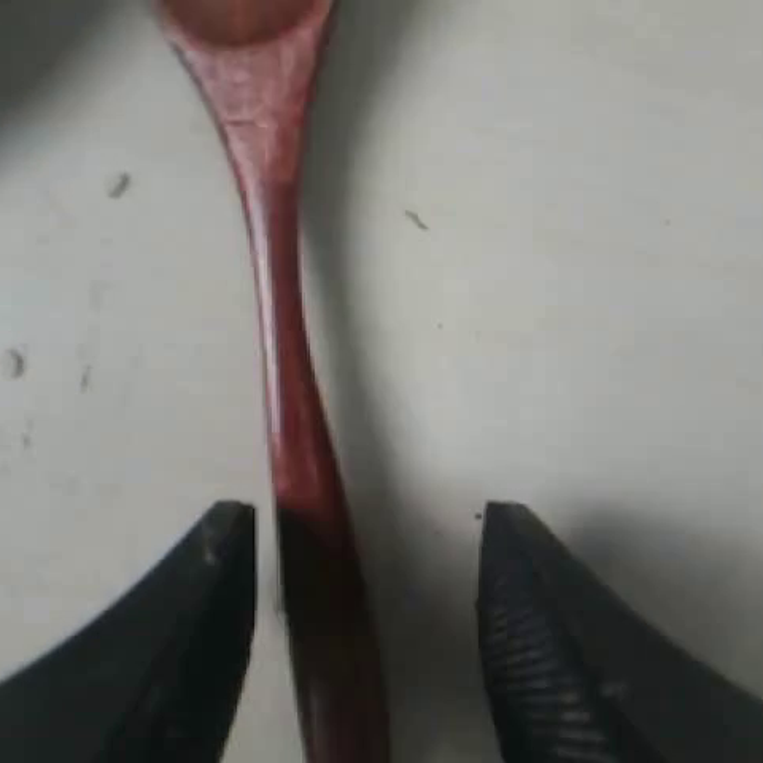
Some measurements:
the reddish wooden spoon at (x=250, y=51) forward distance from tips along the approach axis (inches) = 1.3
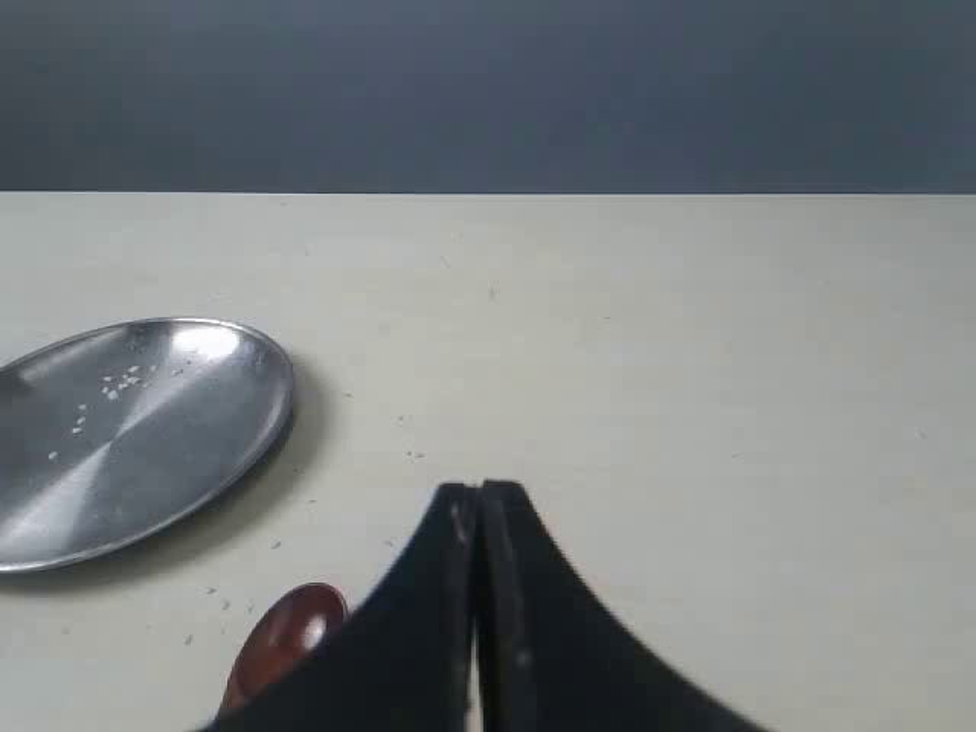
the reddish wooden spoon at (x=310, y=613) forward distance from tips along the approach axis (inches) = 5.5
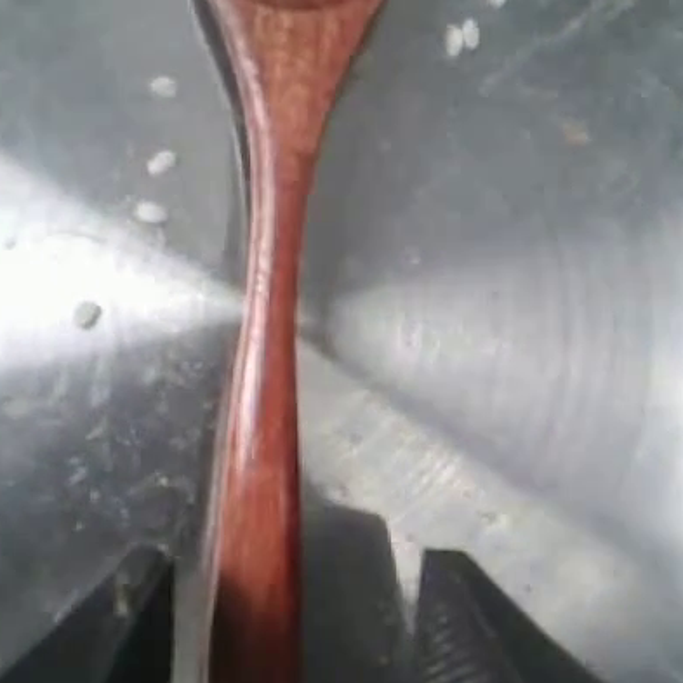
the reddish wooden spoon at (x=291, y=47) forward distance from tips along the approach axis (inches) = 1.7
